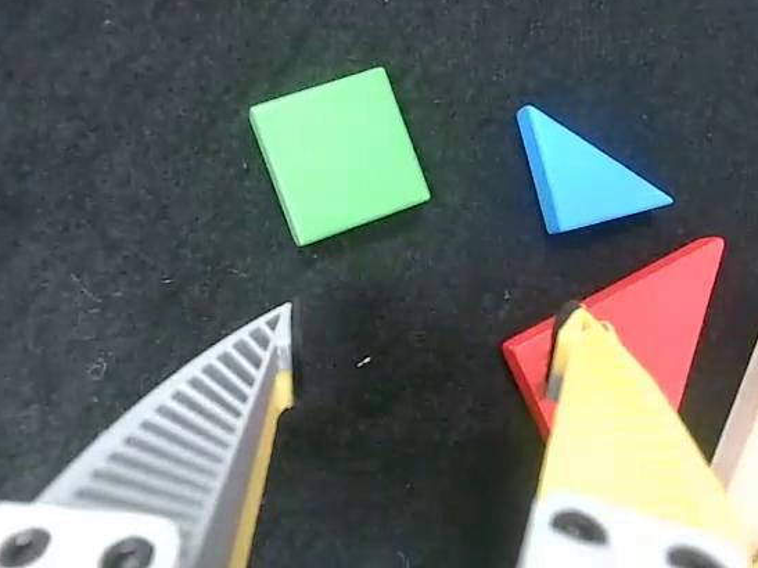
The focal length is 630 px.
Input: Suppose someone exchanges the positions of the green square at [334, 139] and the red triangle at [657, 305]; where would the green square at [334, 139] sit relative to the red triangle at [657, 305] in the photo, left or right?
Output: right
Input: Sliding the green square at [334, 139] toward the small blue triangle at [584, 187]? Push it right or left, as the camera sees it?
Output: right
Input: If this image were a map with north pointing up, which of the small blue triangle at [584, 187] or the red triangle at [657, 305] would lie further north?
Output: the small blue triangle
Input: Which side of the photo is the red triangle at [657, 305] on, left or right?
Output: right
